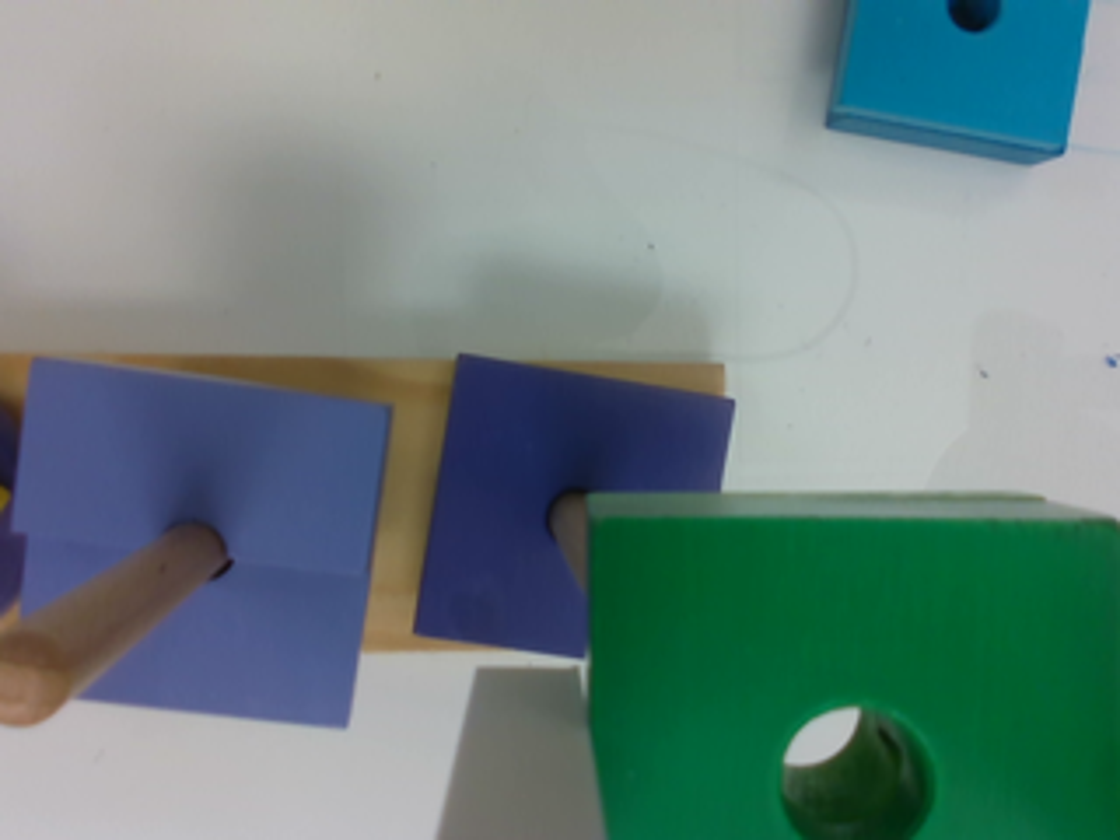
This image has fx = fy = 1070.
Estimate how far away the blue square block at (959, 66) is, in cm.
31.0
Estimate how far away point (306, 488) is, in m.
0.235
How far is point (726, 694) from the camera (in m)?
0.109
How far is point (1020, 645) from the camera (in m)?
0.108
